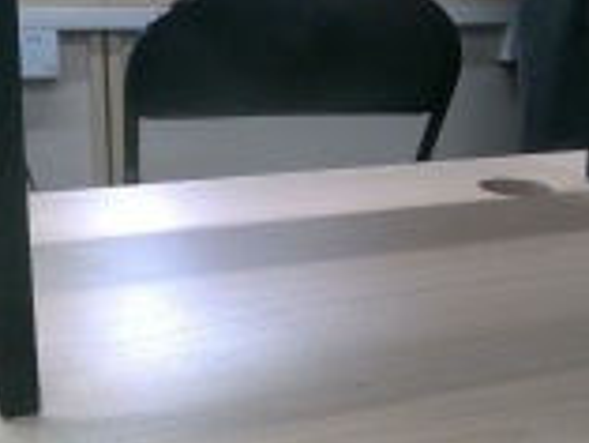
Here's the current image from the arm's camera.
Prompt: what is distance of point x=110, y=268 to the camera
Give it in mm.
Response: I'd estimate 434 millimetres.

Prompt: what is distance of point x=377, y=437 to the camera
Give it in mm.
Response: I'd estimate 281 millimetres.

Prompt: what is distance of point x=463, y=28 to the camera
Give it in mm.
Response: I'd estimate 1832 millimetres.

